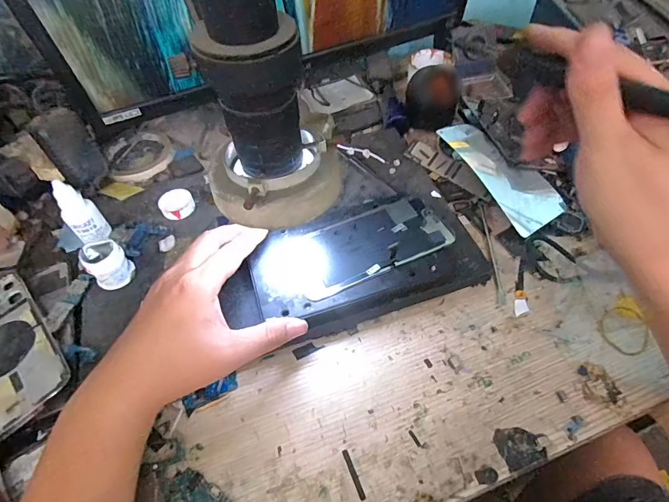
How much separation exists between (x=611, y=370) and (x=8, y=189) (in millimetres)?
591

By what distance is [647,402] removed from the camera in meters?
0.319

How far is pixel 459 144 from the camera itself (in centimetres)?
44.9

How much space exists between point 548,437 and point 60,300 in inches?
17.20

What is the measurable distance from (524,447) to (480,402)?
4.4cm

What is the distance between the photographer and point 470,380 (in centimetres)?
34.3

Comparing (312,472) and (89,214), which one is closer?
(312,472)

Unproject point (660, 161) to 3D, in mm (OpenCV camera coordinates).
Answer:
(175, -48, 211)

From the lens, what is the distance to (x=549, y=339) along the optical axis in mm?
361

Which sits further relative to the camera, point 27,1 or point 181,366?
point 27,1

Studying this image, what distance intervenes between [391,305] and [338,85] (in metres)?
0.353

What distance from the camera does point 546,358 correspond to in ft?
1.152

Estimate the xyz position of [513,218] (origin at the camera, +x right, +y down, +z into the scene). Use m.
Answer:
(0.188, -0.034, 0.418)

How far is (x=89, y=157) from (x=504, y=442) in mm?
453

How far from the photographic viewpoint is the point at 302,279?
370mm

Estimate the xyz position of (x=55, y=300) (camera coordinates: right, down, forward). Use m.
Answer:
(-0.255, 0.045, 0.389)

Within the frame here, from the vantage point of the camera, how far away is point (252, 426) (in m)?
0.334

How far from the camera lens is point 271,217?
0.903ft

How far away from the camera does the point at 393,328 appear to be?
378 millimetres

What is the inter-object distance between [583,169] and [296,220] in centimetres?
18.1

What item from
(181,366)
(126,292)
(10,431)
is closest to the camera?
(181,366)

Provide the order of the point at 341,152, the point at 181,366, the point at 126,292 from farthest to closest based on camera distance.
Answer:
the point at 341,152, the point at 126,292, the point at 181,366

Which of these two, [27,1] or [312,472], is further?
[27,1]
